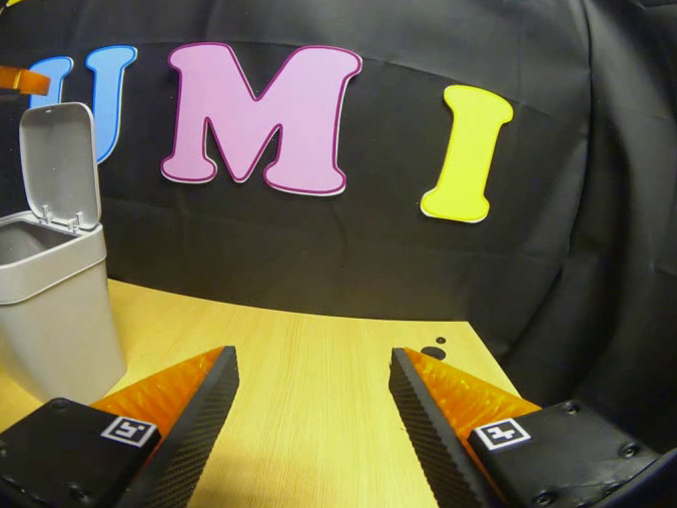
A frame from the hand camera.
Question: The spot at x=282, y=365 or the lid at x=60, y=165: which one is farther away from the camera?
Answer: the spot at x=282, y=365

Question: Between the spot at x=341, y=132 and the spot at x=145, y=257, what's closest to the camera?
Answer: the spot at x=341, y=132

Question: I want to know how far the lid at x=60, y=165 is from the desktop at x=310, y=378. Use mm.
Answer: about 550 millimeters

Question: Can you tell how far the desktop at x=310, y=378 is from the camera, in mm?
Answer: about 516 millimeters

Question: Using depth, how far is the spot at x=282, y=365 from the spot at x=319, y=153, in mm?
Answer: about 428 millimeters

Question: The spot at x=341, y=132 is how far from the spot at x=430, y=14, in mm?
Answer: about 349 millimeters

